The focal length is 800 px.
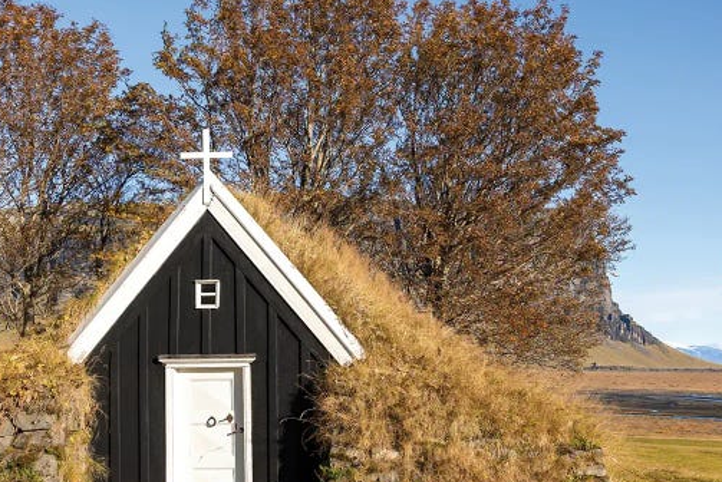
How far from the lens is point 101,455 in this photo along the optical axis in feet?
41.2

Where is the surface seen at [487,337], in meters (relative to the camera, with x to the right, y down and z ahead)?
(3.64, 2.80, 23.56)

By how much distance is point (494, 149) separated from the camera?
24.6 metres

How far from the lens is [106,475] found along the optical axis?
12489 mm

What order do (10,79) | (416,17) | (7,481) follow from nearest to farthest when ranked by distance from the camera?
(7,481), (10,79), (416,17)

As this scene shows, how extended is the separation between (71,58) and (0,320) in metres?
8.62

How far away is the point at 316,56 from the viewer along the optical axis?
25.6 m

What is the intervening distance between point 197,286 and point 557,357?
1525 cm

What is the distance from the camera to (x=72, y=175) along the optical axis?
81.1ft

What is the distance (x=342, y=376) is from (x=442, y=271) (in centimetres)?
1188

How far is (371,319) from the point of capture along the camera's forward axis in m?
13.5

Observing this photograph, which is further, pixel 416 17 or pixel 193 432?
pixel 416 17

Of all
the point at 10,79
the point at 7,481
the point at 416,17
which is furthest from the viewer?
the point at 416,17

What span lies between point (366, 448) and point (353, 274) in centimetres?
420

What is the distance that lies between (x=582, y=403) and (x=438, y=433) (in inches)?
140

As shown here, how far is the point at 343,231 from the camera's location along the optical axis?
24.9 metres

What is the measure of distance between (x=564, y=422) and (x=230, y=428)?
5249mm

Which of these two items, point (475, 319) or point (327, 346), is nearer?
point (327, 346)

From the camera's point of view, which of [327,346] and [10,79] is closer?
[327,346]

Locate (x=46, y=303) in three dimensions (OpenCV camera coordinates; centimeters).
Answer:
(-1003, 199, 2512)

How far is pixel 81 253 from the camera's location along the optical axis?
25983 mm

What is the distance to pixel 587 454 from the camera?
1221cm

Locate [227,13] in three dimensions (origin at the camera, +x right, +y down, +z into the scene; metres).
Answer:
(-4.18, -7.13, 25.02)
